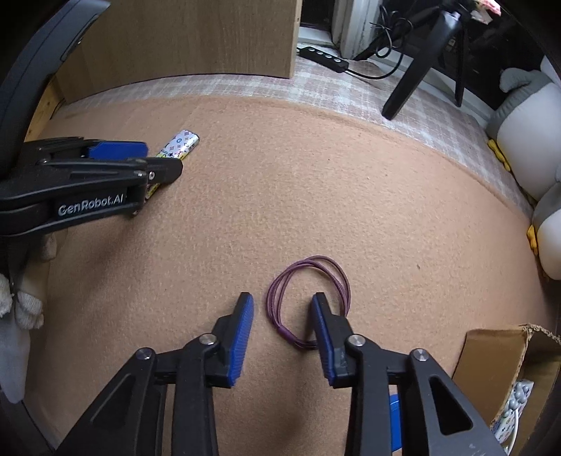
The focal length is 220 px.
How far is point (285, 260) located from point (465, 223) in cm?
16.5

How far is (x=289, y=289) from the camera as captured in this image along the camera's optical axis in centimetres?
13.0

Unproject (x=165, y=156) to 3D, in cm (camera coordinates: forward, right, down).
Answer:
(14.9, -9.5, -7.1)

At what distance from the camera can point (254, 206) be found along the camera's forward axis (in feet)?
0.48

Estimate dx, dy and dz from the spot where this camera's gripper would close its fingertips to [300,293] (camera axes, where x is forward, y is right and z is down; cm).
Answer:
(0.0, 1.1, -0.6)

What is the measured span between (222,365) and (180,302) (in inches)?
3.07

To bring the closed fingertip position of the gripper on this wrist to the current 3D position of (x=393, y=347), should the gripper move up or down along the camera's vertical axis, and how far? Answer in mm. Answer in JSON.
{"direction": "down", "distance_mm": 32}

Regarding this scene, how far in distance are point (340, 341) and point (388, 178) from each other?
0.13 m

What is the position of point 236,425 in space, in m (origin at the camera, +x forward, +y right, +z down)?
(0.105, -0.030, 0.121)

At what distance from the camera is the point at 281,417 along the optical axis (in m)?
0.11

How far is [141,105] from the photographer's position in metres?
0.19

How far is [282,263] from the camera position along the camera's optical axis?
0.14m

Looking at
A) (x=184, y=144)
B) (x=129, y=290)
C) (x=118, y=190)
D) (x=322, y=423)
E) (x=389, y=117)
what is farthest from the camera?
(x=389, y=117)

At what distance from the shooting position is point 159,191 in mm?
151

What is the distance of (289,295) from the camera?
0.425ft

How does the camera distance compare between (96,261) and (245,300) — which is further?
(96,261)

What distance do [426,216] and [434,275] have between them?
47mm

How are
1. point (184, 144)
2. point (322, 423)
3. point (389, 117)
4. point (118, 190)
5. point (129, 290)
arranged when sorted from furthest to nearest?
point (389, 117)
point (184, 144)
point (129, 290)
point (322, 423)
point (118, 190)

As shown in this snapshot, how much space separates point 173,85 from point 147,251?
223mm

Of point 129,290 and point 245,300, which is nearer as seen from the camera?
point 245,300

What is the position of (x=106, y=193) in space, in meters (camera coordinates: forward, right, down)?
(0.073, -0.080, -0.023)

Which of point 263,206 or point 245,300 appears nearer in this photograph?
point 245,300

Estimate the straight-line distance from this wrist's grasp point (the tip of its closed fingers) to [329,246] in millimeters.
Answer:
46

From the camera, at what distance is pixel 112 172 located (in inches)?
2.95

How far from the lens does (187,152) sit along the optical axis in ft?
0.52

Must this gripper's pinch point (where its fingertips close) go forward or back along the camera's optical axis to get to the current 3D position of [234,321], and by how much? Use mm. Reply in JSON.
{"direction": "back", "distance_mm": 39}
